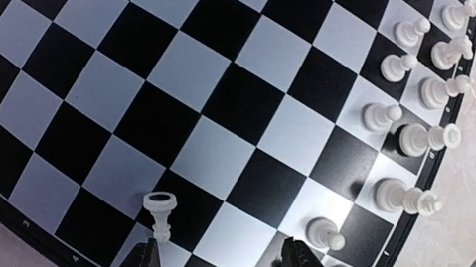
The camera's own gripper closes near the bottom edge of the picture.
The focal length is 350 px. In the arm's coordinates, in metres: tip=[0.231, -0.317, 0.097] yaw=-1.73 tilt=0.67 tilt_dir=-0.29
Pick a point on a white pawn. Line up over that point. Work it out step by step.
White pawn: pixel (395, 67)
Spot straight below the gripper: (205, 217)
Gap right in the image ~ 0.107 m
Gap up in the image ~ 0.073 m
Image right, in the arm's axes = (cos(yaw), sin(yaw)) = (cos(-1.73), sin(-1.73)) = (-0.159, -0.987)
Image up, in the arm's axes = (-sin(yaw), cos(yaw)) = (0.987, -0.159)
Move = gap right * image right + gap up * image up = 0.107 * (-0.159, -0.987) + 0.073 * (0.987, -0.159) = (0.055, -0.117) m
New position = tip + move = (0.231, -0.317) + (0.055, -0.117) = (0.286, -0.434) m
Distance to move = sqrt(0.055**2 + (-0.117)**2) = 0.129 m
Already lined up (within 0.02 m)? 0.129 >= 0.02, so no
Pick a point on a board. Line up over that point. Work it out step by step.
Board: pixel (187, 43)
Spot straight below the gripper: (205, 217)
Gap right in the image ~ -0.007 m
Gap up in the image ~ 0.088 m
Image right, in the arm's axes = (cos(yaw), sin(yaw)) = (cos(-1.73), sin(-1.73)) = (-0.159, -0.987)
Image up, in the arm's axes = (-sin(yaw), cos(yaw)) = (0.987, -0.159)
Move = gap right * image right + gap up * image up = -0.007 * (-0.159, -0.987) + 0.088 * (0.987, -0.159) = (0.088, -0.007) m
New position = tip + move = (0.231, -0.317) + (0.088, -0.007) = (0.319, -0.324) m
Distance to move = sqrt(0.088**2 + (-0.007)**2) = 0.088 m
Already lined up (within 0.02 m)? 0.088 >= 0.02, so no
